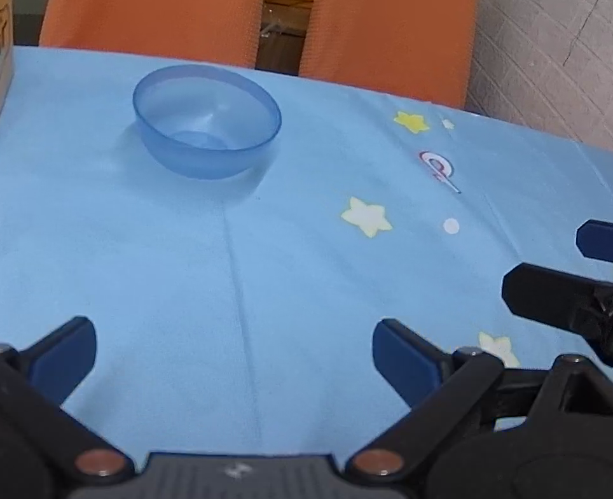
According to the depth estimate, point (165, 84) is 30.9 cm from the camera.
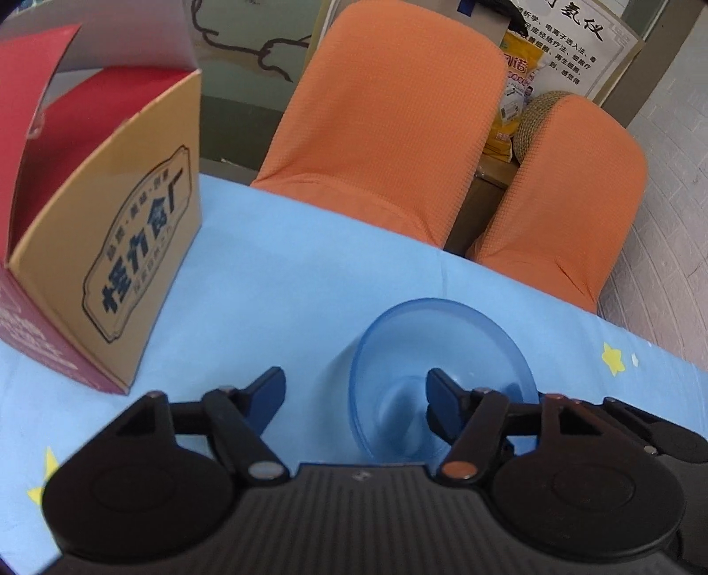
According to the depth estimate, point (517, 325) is 22.6 cm from the camera.
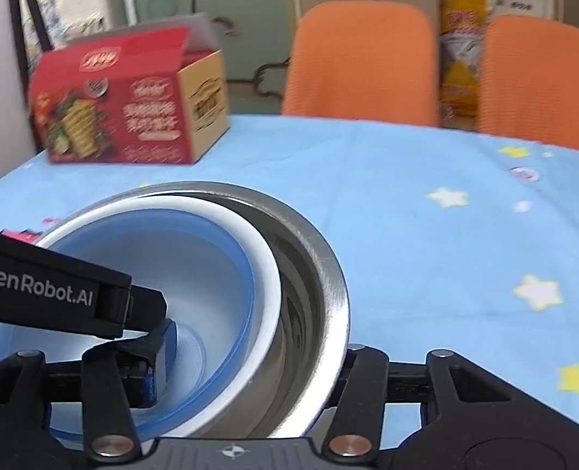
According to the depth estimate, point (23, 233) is 32.3 cm from the camera.
